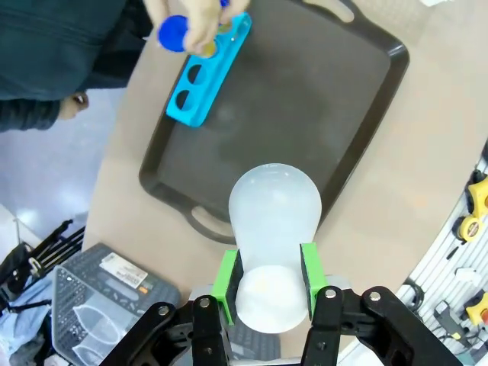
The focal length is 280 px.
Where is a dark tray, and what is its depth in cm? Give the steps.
Position in the image: (310, 84)
Opposite edges: (226, 79), (349, 174)
Size in pixels = √((349 - 226)² + (174 - 79)²) = 155 px
Real size ≈ 22.8 cm
Distance = focal length × real size / size in pixels = 280 × 22.8 / 155 = 41.2 cm
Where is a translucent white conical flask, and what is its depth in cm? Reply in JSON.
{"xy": [275, 205], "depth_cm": 19.2}
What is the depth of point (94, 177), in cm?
146.8
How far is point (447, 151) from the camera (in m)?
0.375
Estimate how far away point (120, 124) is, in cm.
43.0
